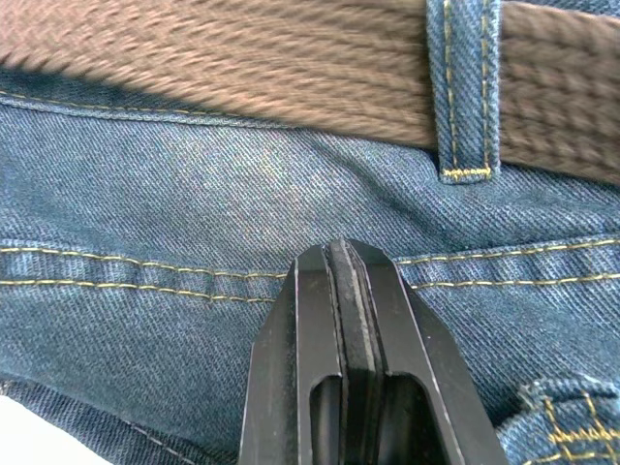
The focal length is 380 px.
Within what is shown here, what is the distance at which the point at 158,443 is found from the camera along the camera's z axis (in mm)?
87

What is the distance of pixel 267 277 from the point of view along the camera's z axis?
0.098m

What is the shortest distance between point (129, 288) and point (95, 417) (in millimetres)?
32

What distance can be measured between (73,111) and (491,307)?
0.127 meters

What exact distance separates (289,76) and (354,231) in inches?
1.74

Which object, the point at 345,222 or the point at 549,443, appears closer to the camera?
the point at 549,443

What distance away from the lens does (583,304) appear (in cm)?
8.6

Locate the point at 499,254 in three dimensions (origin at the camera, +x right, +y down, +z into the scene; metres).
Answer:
(0.046, 0.006, 0.091)

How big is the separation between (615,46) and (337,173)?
67mm

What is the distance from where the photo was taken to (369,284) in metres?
0.071

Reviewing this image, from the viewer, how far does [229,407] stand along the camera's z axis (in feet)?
0.279

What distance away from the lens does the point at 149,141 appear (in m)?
0.107

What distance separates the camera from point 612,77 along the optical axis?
0.081m

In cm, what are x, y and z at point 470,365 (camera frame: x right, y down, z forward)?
(3.6, 3.0, 8.3)

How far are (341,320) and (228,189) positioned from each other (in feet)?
0.173

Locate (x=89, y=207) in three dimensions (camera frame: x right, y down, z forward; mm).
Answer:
(-60, -6, 103)

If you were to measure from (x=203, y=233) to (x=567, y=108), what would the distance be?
94 millimetres

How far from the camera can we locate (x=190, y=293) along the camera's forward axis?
9.5cm

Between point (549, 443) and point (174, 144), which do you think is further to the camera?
point (174, 144)

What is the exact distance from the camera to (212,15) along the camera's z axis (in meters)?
0.096
